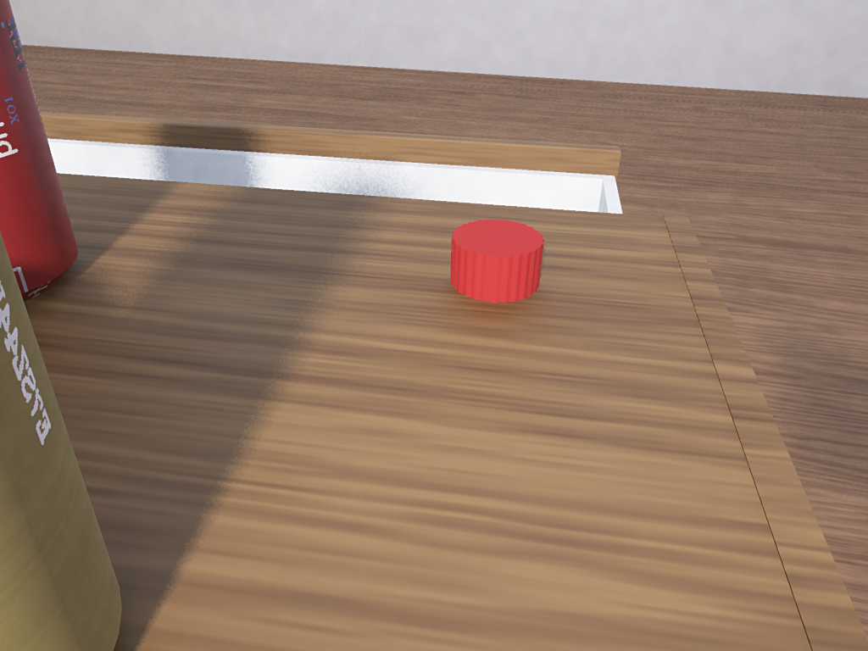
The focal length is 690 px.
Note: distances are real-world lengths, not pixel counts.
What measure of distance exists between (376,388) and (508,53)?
105.98 inches

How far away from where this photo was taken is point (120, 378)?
0.657 ft

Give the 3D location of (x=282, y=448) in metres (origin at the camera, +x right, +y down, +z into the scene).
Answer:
(-0.039, 0.032, 0.175)

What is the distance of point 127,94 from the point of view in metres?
2.31

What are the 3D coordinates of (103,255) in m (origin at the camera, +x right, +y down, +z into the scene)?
(-0.130, -0.028, 0.270)

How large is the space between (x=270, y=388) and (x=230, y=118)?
2.07 metres

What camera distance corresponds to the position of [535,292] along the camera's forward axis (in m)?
0.25

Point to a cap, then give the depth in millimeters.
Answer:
(496,260), 234 millimeters

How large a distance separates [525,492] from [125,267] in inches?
7.15

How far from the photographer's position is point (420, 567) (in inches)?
5.68

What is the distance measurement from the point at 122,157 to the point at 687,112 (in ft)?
6.92

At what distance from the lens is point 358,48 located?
2.77 metres

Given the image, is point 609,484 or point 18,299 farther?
point 609,484

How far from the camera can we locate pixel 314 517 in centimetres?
15.6

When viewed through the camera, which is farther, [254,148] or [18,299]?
[254,148]

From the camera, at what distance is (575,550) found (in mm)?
149

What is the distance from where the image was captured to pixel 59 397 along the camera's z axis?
0.629 ft

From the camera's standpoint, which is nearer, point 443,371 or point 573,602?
point 573,602
